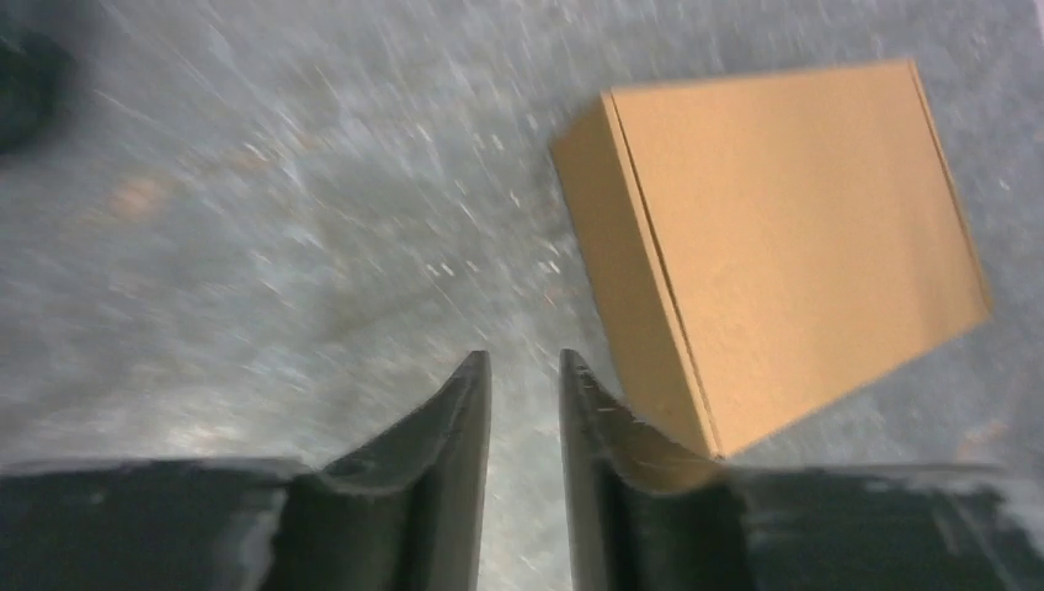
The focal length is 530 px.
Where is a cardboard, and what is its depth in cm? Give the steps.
Location: (777, 246)
Endpoints: (720, 80), (826, 403)
Size in the image = sqrt((826 - 720)^2 + (403 - 80)^2) = 340 px
True size ≈ 17.8 cm
Depth = focal length * true size / size in the image = 530 * 17.8 / 340 = 27.7 cm
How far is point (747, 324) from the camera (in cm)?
26.3
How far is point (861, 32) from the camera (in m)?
0.439
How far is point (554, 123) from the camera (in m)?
0.305
